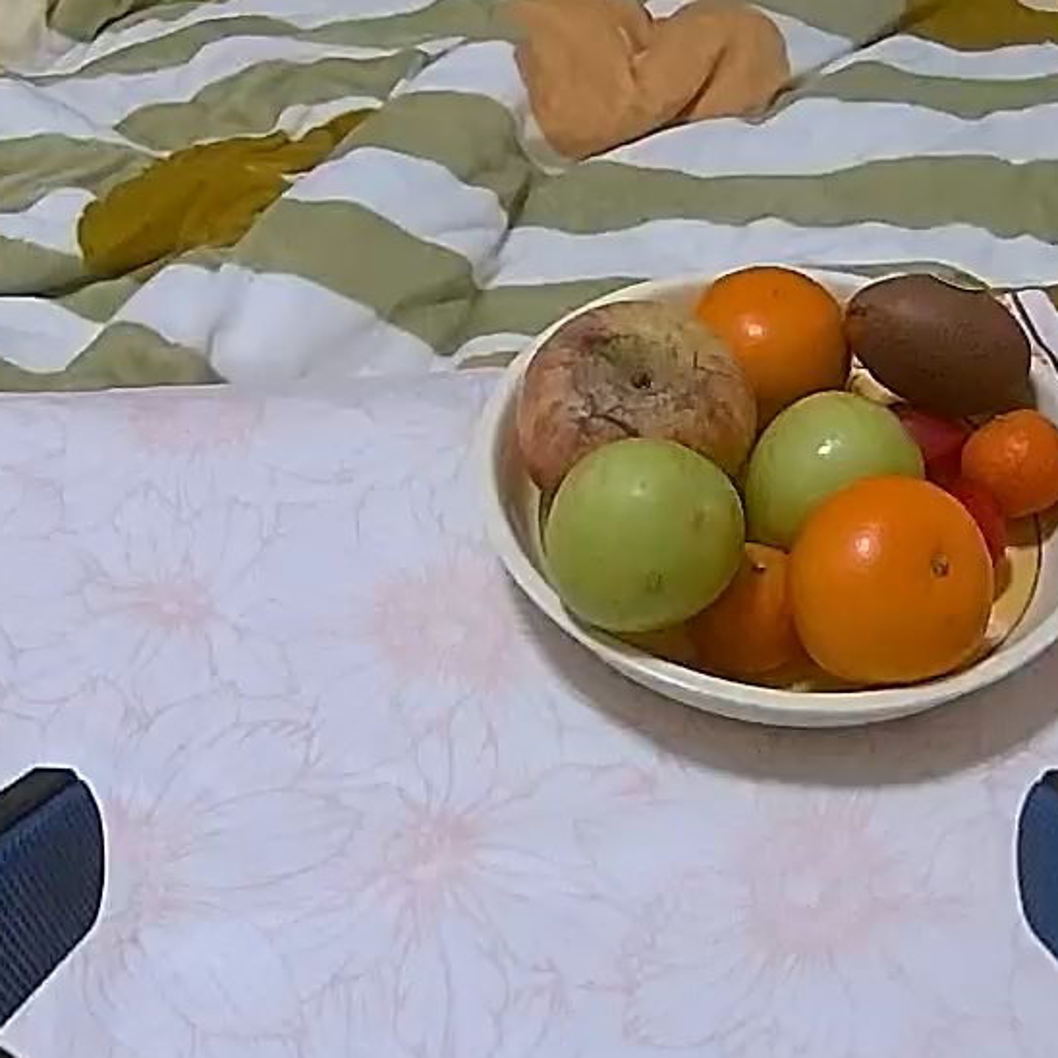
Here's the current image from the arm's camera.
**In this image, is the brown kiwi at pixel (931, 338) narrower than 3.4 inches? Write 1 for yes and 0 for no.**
1

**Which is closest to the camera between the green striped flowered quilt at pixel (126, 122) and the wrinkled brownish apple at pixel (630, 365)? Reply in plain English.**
That's the wrinkled brownish apple.

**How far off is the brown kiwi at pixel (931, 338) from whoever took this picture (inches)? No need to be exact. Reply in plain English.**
Roughly 17 inches from the viewpoint.

